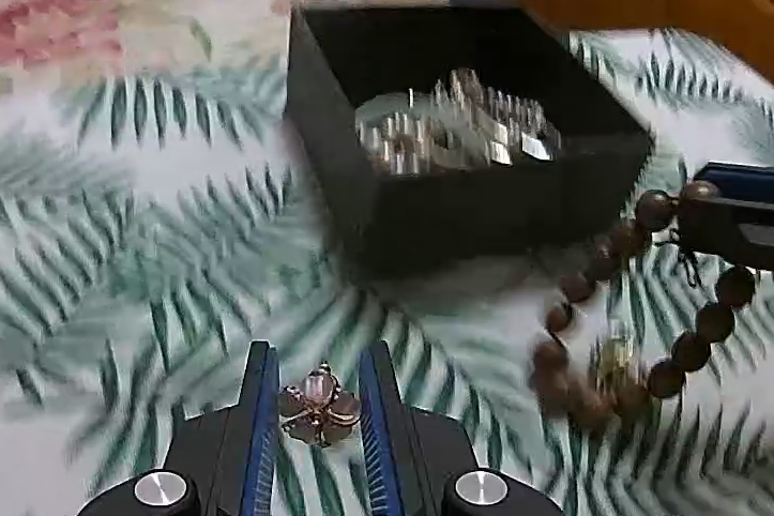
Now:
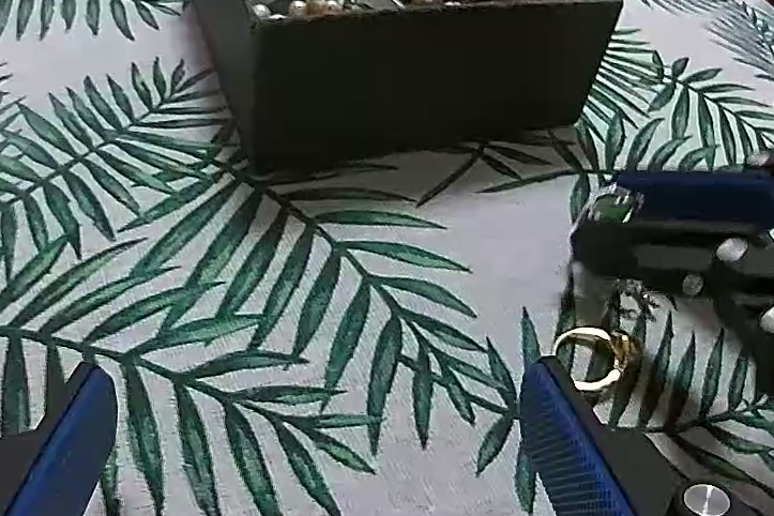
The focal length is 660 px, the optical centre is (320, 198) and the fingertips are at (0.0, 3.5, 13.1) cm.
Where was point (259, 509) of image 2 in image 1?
out of view
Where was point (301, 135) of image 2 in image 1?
[402, 249]
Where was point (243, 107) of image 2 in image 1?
[350, 222]
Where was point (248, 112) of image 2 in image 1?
[359, 230]
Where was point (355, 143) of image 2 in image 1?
[439, 254]
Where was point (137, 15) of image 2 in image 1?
[243, 123]
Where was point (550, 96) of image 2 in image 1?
[592, 214]
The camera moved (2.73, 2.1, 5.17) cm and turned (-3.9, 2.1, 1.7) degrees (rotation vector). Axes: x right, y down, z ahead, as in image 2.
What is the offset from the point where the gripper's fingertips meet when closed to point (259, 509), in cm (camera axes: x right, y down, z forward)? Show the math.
Match in image 1: out of view, so can't triangulate
Depth by eye ≈ 13.4 cm
Right of the camera ≈ -1.3 cm
Down from the camera ≈ 6.9 cm
From the fingertips = (right, down, depth) - fingertips = (-1.3, 6.9, 13.4) - (0.0, 3.5, 13.1) = (-1.3, 3.4, 0.3) cm
Between the fingers? no
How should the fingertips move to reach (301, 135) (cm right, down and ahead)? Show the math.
Match in image 1: (402, 249)
Lens distortion: small
With the camera's turn undone = (402, 249) rotated by (3.9, -2.1, -1.7) degrees = (378, 202)
Shift in x = 378 - 301 = 77 px
Pixels from centre = 378 - 320 = 58 px
Depth = (focal length × move right - pixels from centre × move ahead) / shift = (660 × 2.73 - 58 × 5.17) / 77 = (1801.8 - 299.86) / 77 = 1501.94 / 77 = 19.5 cm
Right of the camera = (x - centre x) × depth / focal length = (301 - 320) × 19.5 / 660 = -0.6 cm
Down from the camera = (y - centre y) × depth / focal length = (135 - 198) × 19.5 / 660 = -1.9 cm
From the fingertips = (right, down, depth) - fingertips = (-0.6, -1.9, 19.5) - (0.0, 3.5, 13.1) = (-0.6, -5.4, 6.4) cm
Between the fingers? no
